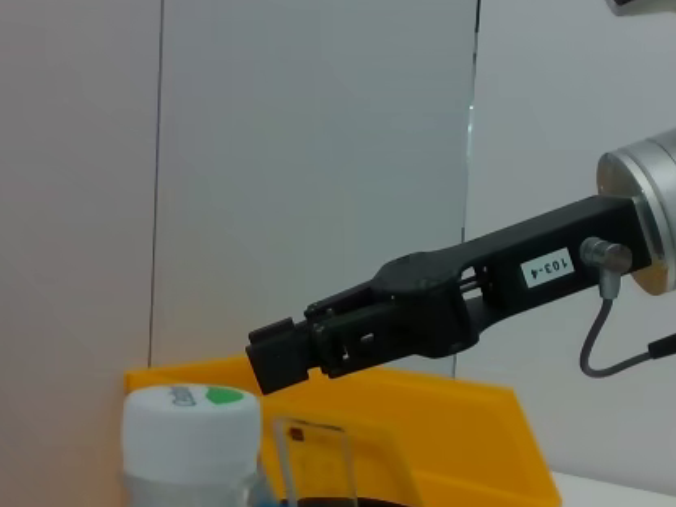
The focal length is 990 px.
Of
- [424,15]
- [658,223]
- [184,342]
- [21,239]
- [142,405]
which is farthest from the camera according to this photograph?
[424,15]

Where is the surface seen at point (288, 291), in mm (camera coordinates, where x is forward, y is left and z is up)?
(701, 35, -27)

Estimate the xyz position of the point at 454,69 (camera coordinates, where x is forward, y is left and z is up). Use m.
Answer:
(0.886, -0.103, 0.164)

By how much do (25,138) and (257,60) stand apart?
196 millimetres

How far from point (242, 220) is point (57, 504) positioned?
21.5cm

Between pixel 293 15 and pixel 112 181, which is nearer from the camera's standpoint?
pixel 112 181

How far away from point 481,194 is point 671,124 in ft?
0.577

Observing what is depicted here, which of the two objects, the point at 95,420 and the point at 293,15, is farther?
the point at 293,15

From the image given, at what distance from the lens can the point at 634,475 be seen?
2.780 feet

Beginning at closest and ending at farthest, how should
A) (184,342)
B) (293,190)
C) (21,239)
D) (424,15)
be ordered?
(21,239) → (184,342) → (293,190) → (424,15)

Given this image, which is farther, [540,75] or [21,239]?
[540,75]

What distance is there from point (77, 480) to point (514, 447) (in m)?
0.248

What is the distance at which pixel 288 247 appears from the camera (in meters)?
0.697

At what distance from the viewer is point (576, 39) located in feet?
2.850

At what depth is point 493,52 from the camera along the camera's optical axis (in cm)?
90.7

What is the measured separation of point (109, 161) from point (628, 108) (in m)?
0.481

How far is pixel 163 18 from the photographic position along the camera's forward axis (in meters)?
0.580

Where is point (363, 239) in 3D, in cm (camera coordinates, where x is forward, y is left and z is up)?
(78.0, -2.0, 1.1)

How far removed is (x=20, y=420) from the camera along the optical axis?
51.1 cm

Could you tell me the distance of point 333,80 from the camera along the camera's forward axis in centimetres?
72.9

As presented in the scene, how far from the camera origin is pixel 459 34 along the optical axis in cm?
89.0

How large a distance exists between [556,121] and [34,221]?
1.692 ft

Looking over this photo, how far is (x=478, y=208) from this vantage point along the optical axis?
0.918 meters
